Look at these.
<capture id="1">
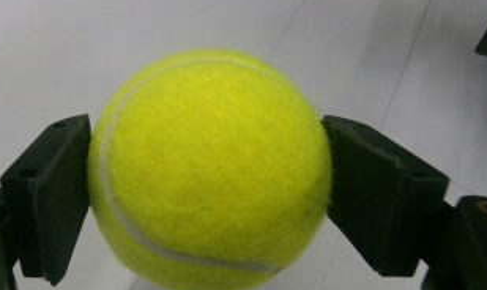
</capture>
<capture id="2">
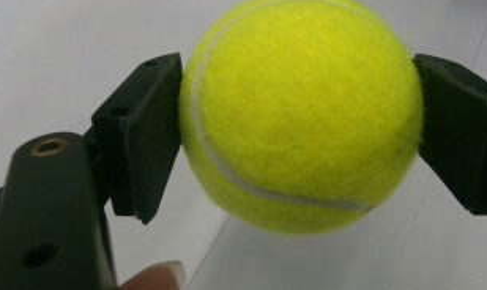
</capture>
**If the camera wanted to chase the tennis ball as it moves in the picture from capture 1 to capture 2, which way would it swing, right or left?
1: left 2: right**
2

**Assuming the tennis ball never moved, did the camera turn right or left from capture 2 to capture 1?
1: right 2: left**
1

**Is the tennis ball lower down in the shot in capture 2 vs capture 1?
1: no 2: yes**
1

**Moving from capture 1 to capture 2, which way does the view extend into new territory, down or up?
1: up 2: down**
2

